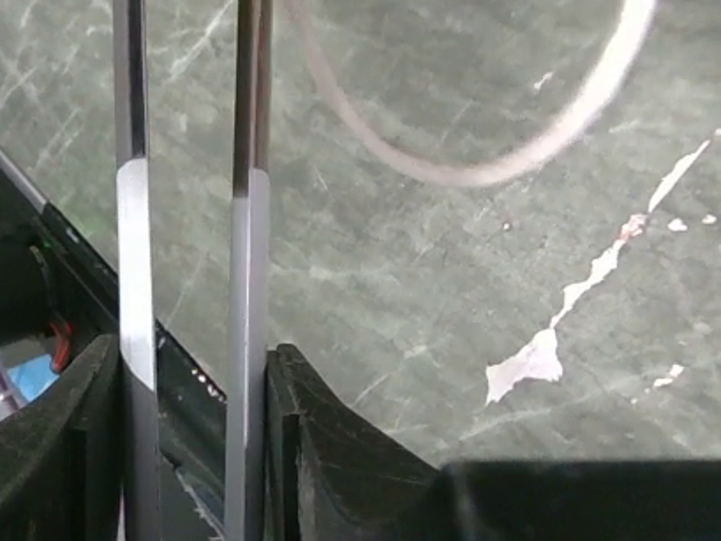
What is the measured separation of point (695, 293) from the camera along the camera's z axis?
245mm

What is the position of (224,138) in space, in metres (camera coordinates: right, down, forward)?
(-0.061, -0.059, 0.335)

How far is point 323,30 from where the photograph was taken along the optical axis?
0.293 m

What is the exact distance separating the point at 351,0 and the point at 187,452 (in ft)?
0.798

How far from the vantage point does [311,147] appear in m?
0.310

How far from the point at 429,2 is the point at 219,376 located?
0.202 meters

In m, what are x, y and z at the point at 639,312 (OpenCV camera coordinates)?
(0.085, 0.013, 0.255)

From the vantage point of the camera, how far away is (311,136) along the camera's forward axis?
30.9cm

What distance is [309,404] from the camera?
4.14 inches

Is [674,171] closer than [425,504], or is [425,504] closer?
[425,504]

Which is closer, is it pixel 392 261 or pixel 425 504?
pixel 425 504

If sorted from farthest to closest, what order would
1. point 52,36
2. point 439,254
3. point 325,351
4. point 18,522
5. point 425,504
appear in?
point 52,36, point 325,351, point 439,254, point 18,522, point 425,504

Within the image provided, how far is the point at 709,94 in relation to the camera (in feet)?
0.752

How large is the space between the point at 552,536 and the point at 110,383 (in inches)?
3.64

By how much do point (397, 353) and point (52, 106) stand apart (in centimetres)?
24.0

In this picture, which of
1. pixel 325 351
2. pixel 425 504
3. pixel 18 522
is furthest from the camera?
pixel 325 351

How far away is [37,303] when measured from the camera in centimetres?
40.9

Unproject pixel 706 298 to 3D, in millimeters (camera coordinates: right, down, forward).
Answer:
(99, 8, 244)

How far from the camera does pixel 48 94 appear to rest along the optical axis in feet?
1.314

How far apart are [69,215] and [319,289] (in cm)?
17.8

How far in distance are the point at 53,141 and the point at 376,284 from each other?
218 millimetres

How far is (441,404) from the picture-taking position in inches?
12.02

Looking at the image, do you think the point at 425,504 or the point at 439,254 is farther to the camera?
the point at 439,254
